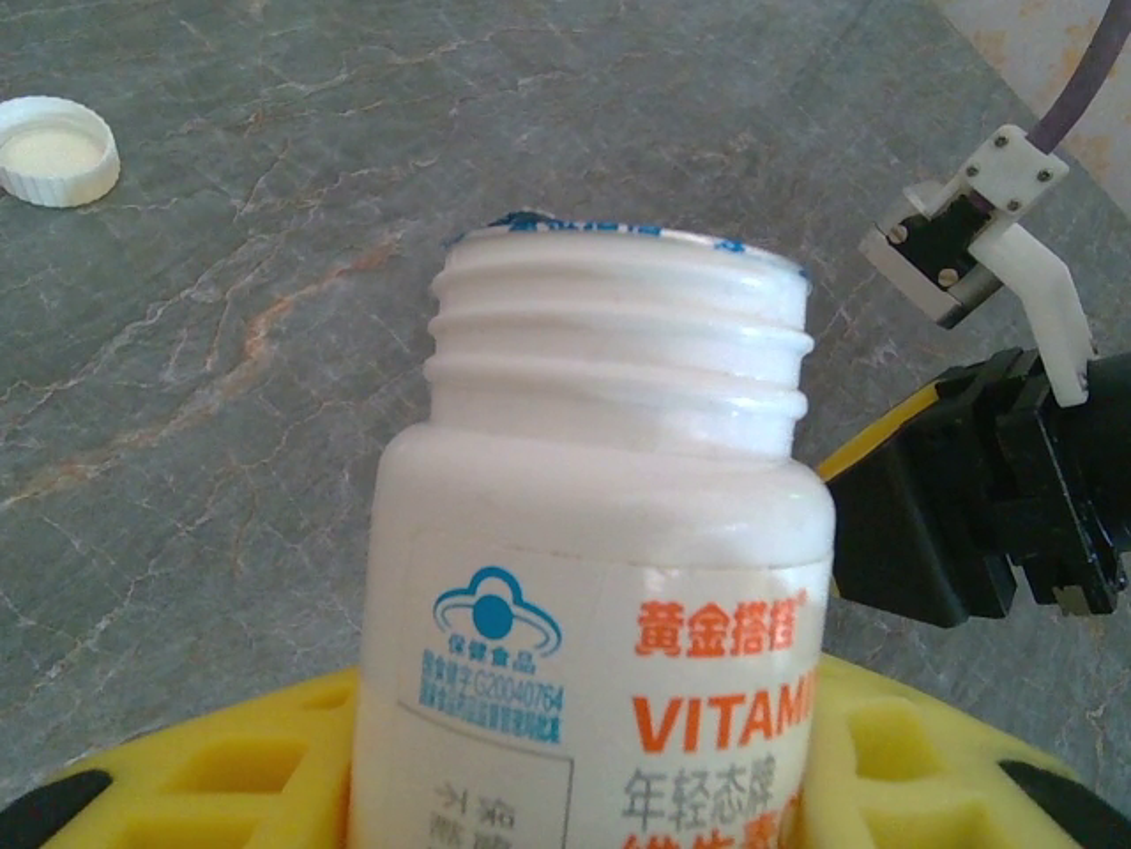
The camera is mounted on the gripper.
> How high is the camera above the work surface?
23.8 centimetres
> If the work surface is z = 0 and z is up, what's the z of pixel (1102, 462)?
12.6 centimetres
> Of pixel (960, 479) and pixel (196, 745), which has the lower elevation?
Pixel (960, 479)
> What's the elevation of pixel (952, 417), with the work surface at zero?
11.3 centimetres
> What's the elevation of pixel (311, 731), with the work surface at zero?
15.9 centimetres
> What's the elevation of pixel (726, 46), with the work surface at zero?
0.0 centimetres
